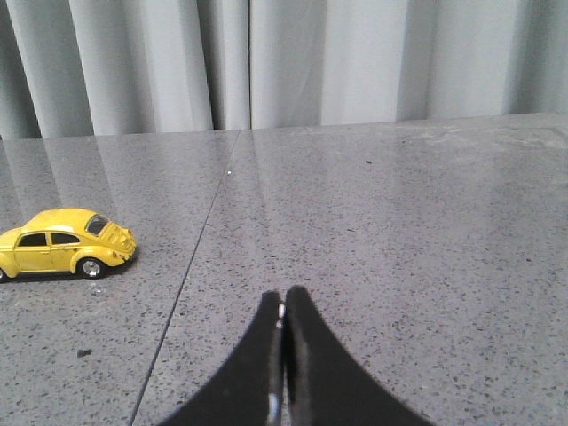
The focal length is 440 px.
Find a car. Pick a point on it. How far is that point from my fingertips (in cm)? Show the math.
Where the fingertips would meet: at (292, 322), depth ~ 11.7 cm
Car: at (77, 241), depth ~ 30.2 cm
Forward = object depth - fingertip depth = 30.2 - 11.7 = 18.5 cm
Right of the fingertips ~ -14.3 cm
Down from the fingertips ~ -0.5 cm
Total distance = sqrt(forward**2 + right**2 + down**2) = sqrt(18.5**2 + (-14.3)**2 + (-0.5)**2) = 23.4 cm
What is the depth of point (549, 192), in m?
0.406
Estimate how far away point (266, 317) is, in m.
0.096
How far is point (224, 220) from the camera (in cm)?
38.5
